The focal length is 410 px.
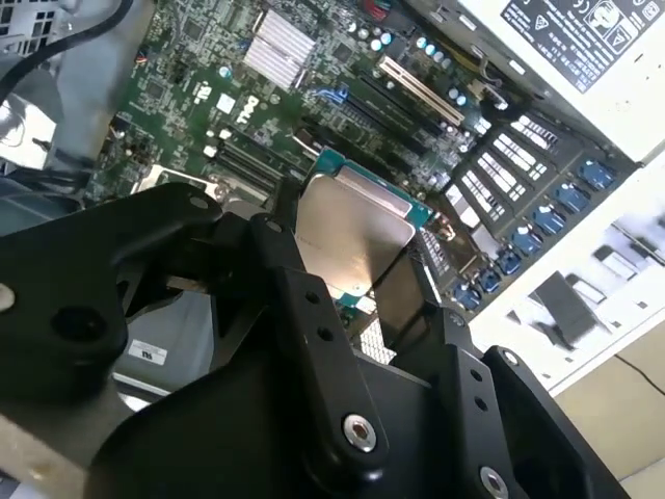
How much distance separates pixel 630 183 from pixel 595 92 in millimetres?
62

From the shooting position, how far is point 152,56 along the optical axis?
1.077ft

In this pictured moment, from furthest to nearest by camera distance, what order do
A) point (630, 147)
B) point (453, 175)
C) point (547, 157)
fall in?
1. point (453, 175)
2. point (547, 157)
3. point (630, 147)

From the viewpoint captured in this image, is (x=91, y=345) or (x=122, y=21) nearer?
(x=91, y=345)

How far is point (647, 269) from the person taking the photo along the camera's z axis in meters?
0.50

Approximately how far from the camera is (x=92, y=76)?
347mm

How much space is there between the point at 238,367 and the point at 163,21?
331 millimetres

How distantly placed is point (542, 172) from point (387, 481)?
0.936ft

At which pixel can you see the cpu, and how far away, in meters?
(352, 237), 0.149 meters

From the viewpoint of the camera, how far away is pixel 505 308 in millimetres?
287

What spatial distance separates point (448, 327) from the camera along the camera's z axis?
11.2 centimetres

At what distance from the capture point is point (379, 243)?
150 mm

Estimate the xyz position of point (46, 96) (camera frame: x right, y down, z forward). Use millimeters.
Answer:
(-198, -106, 282)

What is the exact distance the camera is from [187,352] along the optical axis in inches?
14.75

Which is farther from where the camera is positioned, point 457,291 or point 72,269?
point 457,291

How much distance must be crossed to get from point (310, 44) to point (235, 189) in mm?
146

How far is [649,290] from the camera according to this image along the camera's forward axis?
51.7cm

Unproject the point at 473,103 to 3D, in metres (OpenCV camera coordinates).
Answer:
(0.122, -0.125, 0.352)
